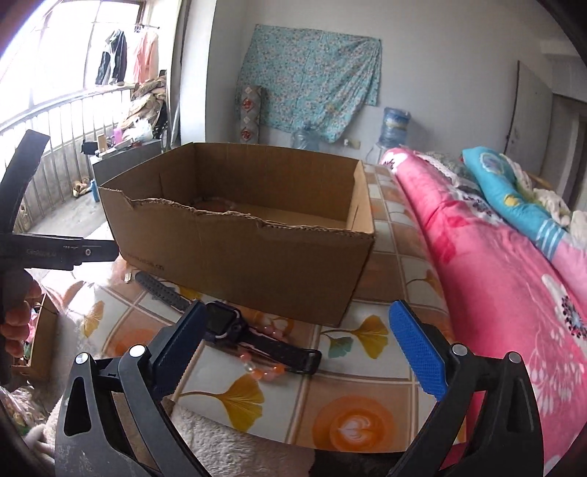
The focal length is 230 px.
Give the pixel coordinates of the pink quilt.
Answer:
(495, 275)

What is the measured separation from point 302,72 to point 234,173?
2.047m

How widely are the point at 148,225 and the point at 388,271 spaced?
0.890 feet

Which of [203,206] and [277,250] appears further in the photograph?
[203,206]

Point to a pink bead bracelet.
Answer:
(260, 373)

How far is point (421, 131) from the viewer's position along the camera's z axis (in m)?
1.843

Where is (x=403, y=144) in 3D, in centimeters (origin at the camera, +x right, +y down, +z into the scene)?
(97.6, -90.5, 182.1)

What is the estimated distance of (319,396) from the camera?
13.8cm

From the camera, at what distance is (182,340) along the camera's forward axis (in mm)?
74

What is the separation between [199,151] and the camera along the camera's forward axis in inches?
13.91

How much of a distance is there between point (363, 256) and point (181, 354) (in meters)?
0.124

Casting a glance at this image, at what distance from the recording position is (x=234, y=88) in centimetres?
179.5

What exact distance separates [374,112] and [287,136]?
923 mm

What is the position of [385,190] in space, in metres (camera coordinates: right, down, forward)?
(0.196, -0.117, 0.485)

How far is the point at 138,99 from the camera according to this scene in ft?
4.528

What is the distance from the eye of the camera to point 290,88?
6.047 feet

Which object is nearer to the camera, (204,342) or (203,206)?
(204,342)

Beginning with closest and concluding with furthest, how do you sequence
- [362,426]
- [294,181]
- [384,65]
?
[362,426], [294,181], [384,65]

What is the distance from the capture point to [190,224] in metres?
0.163

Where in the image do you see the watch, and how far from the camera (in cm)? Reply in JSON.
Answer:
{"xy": [235, 326], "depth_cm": 16.4}
